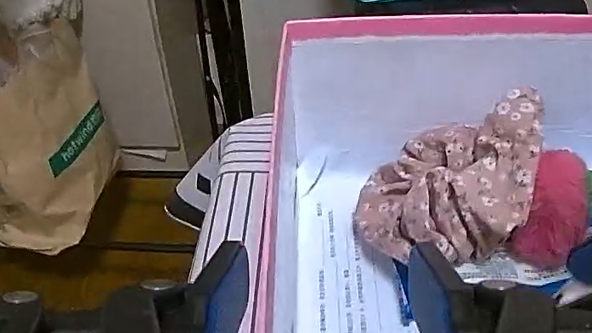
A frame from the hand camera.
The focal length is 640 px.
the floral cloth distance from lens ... 11 in.
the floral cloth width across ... 4 in.
